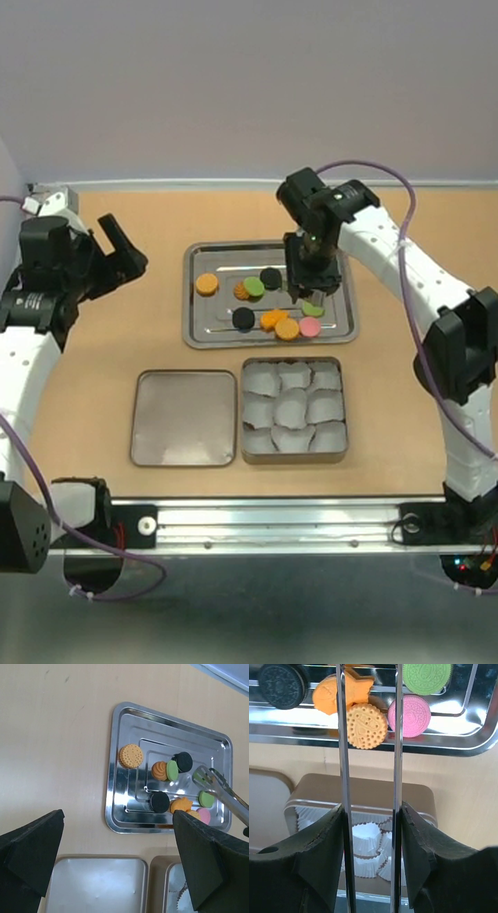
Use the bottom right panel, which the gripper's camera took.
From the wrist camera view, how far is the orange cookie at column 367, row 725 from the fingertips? 107 millimetres
